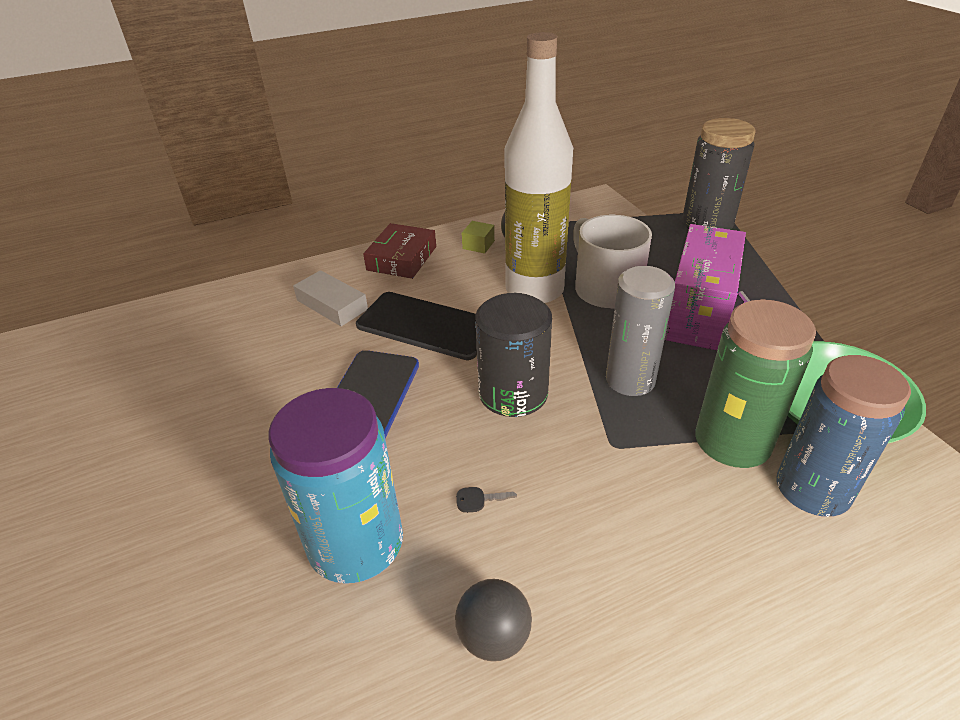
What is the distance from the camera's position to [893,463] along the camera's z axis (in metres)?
0.612

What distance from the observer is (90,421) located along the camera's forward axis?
688 millimetres

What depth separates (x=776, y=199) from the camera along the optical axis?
8.433 ft

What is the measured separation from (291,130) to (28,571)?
10.029 ft

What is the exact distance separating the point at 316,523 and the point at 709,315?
0.471 metres

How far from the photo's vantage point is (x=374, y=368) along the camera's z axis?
724mm

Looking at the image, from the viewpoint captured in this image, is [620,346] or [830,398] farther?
[620,346]

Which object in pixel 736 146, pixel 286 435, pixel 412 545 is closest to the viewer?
pixel 286 435

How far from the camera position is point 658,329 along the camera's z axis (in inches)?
24.73

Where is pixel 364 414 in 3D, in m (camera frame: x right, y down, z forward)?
(-0.083, 0.039, 0.470)

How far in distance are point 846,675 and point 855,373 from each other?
22.2 cm

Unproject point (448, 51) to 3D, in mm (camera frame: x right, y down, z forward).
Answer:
(-200, -1962, 4137)

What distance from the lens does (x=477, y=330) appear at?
0.625 metres

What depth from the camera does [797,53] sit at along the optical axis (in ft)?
12.764

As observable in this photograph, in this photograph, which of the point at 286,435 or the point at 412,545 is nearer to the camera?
the point at 286,435

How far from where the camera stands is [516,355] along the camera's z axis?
612mm

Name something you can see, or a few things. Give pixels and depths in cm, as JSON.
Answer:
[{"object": "can", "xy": [513, 353], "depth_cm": 61.0}, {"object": "mug", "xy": [607, 262], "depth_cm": 76.3}]

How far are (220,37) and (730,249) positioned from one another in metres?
2.108
